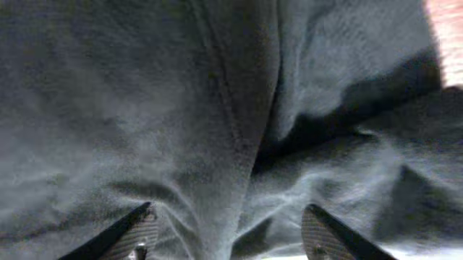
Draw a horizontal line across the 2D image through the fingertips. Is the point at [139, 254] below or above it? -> below
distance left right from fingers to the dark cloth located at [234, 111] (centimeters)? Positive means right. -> 0.2
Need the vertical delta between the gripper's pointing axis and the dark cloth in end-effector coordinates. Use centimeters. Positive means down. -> -3.6
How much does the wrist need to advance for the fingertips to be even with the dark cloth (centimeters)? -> 2.2
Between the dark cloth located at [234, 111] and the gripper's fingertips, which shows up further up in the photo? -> the dark cloth located at [234, 111]
